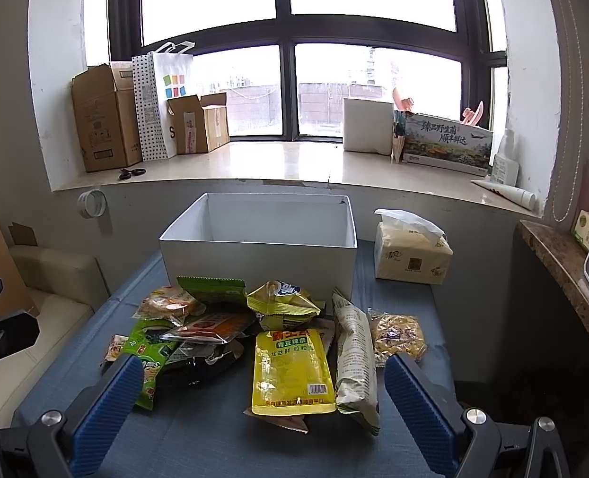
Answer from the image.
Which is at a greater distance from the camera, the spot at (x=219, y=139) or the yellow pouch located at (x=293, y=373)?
the spot at (x=219, y=139)
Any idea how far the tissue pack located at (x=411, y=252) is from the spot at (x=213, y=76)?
106.3 cm
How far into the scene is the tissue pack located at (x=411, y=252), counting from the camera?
48.3 cm
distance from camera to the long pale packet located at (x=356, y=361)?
28.5 cm
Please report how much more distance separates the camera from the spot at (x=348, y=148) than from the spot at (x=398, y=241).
44.3 cm
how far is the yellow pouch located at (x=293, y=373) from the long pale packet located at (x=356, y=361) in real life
7.2 cm
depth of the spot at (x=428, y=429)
7.0 cm
